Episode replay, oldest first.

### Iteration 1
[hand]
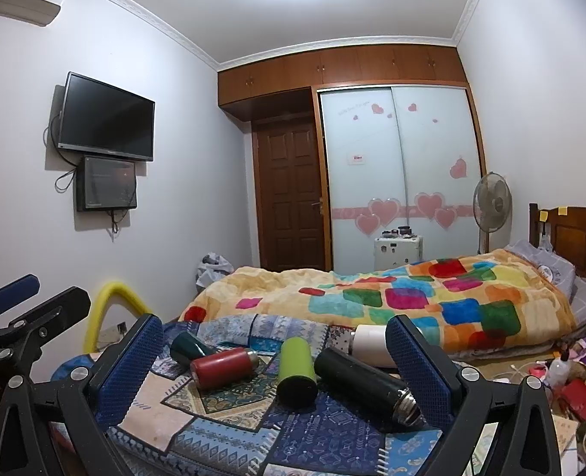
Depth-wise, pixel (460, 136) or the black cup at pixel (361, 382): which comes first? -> It looks like the black cup at pixel (361, 382) is nearer.
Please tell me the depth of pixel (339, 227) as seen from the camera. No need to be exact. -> Its depth is about 2.4 m.
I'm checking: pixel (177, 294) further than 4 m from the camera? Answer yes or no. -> no

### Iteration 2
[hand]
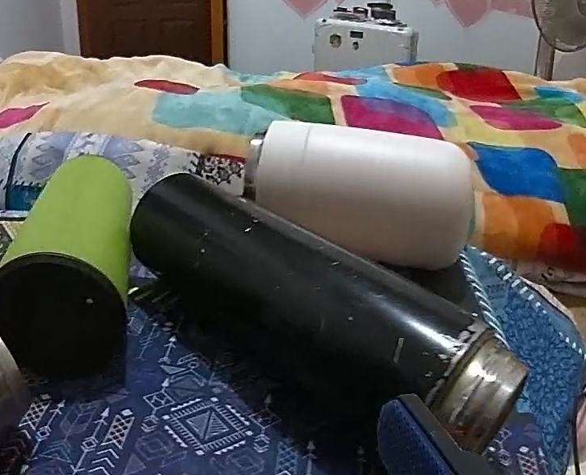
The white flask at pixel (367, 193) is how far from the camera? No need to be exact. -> Maybe 0.3 m.
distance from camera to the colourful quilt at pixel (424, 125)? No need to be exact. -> 0.8 m from the camera.
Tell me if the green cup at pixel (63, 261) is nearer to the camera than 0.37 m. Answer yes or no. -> yes
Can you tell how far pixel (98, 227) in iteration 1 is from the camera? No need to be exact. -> It's roughly 1.2 m from the lens.
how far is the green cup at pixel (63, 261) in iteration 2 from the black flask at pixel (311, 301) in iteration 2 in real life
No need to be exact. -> 0.1 m or so.
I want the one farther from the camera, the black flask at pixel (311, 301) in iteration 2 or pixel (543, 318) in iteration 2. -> Pixel (543, 318) in iteration 2 is the more distant one.
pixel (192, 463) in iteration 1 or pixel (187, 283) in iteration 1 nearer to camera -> Pixel (192, 463) in iteration 1 is closer.
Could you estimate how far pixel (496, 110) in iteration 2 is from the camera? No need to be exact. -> Close to 0.9 m.
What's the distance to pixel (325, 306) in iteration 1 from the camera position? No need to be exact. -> Close to 0.8 m.
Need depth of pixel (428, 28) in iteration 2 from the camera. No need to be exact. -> 2.0 m, roughly.
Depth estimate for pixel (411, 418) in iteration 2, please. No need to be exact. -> Roughly 0.1 m from the viewpoint.
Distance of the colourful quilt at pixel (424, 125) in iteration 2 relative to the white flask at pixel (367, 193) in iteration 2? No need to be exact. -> 0.6 m
